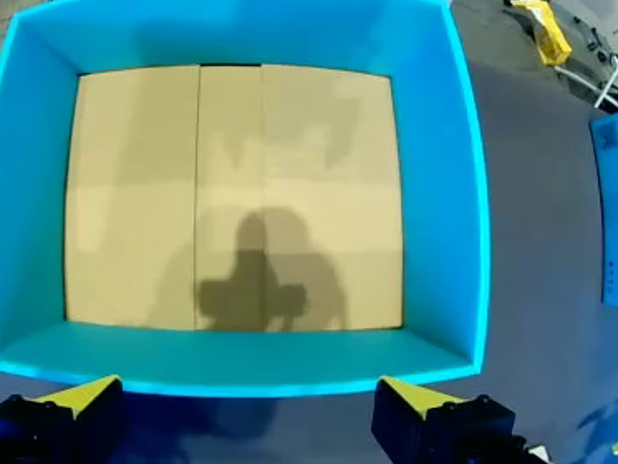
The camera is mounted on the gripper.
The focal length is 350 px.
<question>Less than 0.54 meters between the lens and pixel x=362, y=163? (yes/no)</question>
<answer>Yes.</answer>
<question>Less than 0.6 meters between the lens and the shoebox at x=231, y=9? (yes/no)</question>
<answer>Yes.</answer>
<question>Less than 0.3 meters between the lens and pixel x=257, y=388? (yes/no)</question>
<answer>Yes.</answer>
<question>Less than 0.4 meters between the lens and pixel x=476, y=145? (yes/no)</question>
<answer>Yes.</answer>
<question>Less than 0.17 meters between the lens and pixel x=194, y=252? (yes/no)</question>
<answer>No.</answer>
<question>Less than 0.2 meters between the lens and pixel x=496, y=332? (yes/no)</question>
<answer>No.</answer>
